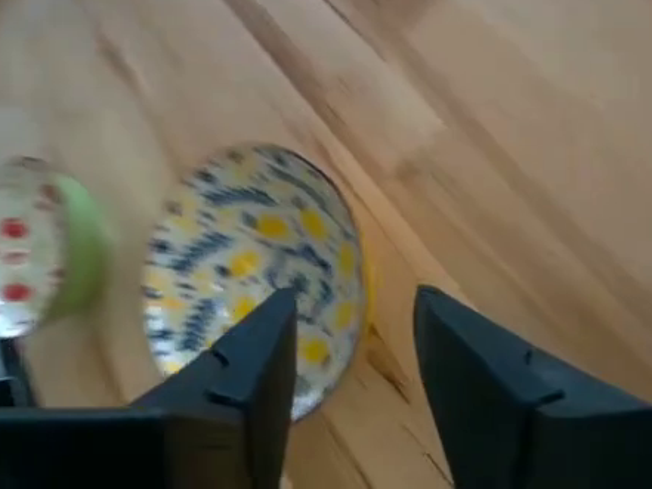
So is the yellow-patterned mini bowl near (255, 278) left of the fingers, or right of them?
left

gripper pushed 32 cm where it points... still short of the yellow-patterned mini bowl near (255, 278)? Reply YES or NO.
NO

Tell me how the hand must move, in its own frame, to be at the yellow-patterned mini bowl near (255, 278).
4.3 cm to the left, 6.2 cm down, 13.5 cm forward

